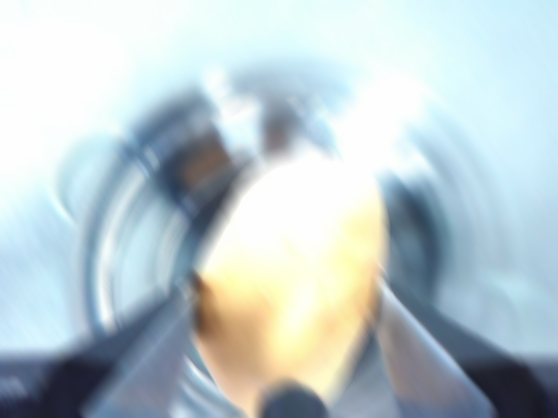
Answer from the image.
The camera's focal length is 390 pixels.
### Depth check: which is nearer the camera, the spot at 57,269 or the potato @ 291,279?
The potato @ 291,279

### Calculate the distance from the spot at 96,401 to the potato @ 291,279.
0.052m

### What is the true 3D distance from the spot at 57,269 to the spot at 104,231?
0.118m

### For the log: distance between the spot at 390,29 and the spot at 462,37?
0.079m

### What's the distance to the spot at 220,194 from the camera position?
0.318m

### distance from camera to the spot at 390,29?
0.444m

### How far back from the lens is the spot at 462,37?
0.436m

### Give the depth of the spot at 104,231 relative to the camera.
0.287m

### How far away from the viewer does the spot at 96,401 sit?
0.072m

